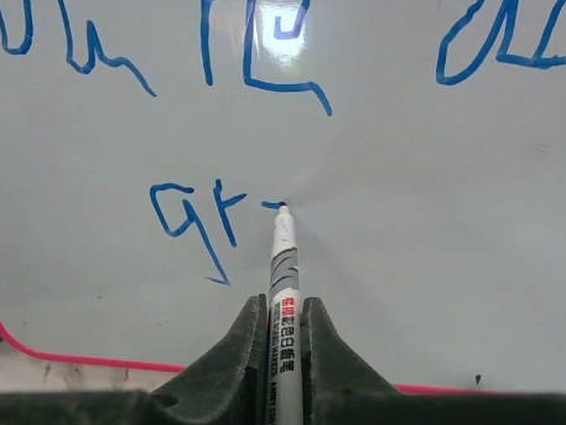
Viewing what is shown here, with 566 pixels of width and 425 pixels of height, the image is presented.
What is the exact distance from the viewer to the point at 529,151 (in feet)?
0.571

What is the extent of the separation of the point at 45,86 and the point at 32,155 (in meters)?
0.035

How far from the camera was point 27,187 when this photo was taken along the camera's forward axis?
0.749 ft

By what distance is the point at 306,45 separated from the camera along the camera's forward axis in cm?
17.2

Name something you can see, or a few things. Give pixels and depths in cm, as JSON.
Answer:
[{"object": "whiteboard", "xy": [468, 231], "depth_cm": 19.5}, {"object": "thin white marker", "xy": [284, 268], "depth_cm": 16.1}]

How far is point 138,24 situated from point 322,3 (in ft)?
0.218

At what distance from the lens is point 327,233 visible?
0.688 feet

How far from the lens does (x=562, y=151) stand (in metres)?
0.171

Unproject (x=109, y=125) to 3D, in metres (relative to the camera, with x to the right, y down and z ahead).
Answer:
(-0.070, -0.035, 0.203)

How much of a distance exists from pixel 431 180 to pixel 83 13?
0.465 ft

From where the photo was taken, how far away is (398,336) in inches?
9.15

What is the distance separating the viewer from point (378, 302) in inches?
8.80

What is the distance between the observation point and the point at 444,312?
21.9cm

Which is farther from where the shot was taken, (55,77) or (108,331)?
(108,331)

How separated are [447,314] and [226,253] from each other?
0.107 metres

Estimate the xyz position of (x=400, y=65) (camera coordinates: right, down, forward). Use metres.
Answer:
(0.041, -0.051, 0.169)

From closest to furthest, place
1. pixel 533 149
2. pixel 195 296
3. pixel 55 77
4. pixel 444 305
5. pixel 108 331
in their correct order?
pixel 533 149, pixel 55 77, pixel 444 305, pixel 195 296, pixel 108 331

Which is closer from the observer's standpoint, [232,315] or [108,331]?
[232,315]
